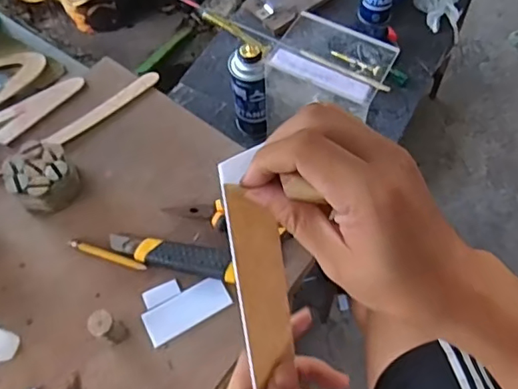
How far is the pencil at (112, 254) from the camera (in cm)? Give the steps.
Edges: (69, 242), (147, 268)
Real size across the view: about 9.5 cm
Size in pixels = sqrt((147 - 69)^2 + (268 - 242)^2) = 82 px
Focal length: about 530 px
Distance from the camera = focal length * real size / size in pixels = 530 * 9.5 / 82 = 61.4 cm
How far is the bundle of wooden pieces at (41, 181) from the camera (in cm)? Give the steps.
Edges: (2, 177), (80, 177)
Real size across the view: about 9.5 cm
Size in pixels = 80 - 2 = 78 px
Distance from the camera = focal length * real size / size in pixels = 530 * 9.5 / 78 = 64.6 cm
